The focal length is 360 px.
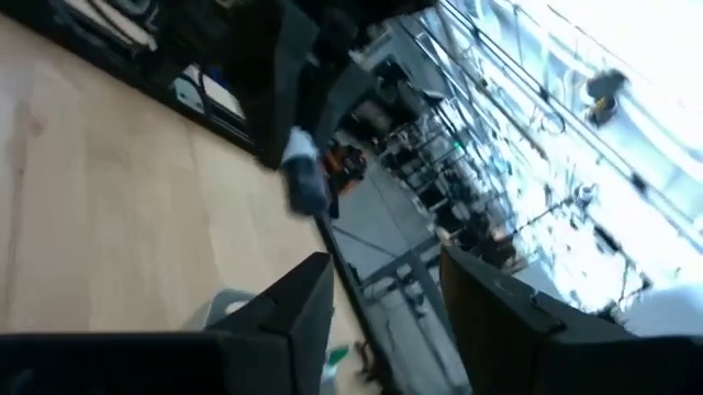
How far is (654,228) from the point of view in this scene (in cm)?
352.2

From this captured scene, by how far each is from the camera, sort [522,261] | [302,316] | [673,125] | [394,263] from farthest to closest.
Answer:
[522,261] → [673,125] → [394,263] → [302,316]

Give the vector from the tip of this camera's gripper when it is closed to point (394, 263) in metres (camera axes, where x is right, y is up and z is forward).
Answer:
(0.320, -0.497, 2.743)

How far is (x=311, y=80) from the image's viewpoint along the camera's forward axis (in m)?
0.204

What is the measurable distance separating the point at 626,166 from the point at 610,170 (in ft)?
0.522

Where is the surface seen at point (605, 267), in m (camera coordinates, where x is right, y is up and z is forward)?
(2.740, -0.736, 3.833)

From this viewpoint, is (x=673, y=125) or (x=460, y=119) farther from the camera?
(x=460, y=119)

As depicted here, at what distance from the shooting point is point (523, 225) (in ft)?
14.075

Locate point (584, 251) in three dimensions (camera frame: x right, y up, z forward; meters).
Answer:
(2.590, -0.586, 3.955)

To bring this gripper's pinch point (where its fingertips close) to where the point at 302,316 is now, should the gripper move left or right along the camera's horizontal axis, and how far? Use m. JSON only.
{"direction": "left", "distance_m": 0.020}

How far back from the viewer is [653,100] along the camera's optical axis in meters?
3.245

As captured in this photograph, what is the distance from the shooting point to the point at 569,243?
4.050m

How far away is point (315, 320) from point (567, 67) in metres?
4.739

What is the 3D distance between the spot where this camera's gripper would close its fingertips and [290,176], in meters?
0.070

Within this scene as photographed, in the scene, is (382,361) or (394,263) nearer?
(382,361)

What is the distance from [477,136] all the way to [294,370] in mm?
5002

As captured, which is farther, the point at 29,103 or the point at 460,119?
the point at 460,119

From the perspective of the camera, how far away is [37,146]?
0.313 metres

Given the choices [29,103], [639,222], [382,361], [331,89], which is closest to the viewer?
[331,89]

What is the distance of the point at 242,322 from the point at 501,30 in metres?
5.286

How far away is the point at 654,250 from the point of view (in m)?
3.522

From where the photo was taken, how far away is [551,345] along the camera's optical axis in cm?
5.4

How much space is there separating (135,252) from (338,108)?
26.3 cm

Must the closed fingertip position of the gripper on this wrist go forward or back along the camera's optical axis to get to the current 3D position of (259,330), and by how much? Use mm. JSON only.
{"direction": "back", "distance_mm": 50}

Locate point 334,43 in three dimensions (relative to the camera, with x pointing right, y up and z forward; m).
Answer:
(-0.011, 0.087, 0.197)

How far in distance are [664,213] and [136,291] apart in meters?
4.449

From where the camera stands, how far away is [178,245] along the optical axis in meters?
0.385
